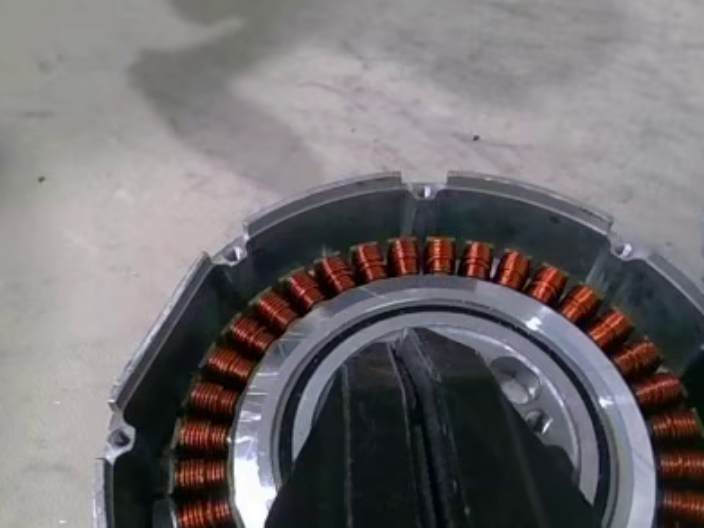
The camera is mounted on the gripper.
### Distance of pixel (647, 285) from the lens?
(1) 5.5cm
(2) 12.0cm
(2) 12.0cm

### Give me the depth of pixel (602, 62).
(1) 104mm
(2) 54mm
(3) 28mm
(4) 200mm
(4) 200mm

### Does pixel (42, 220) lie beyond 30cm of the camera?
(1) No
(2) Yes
(1) No

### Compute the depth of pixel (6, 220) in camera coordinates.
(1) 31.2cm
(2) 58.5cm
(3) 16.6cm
(3) 16.6cm

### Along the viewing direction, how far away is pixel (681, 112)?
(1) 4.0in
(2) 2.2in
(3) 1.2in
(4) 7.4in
(4) 7.4in

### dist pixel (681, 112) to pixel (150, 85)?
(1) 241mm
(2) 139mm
(2) 139mm

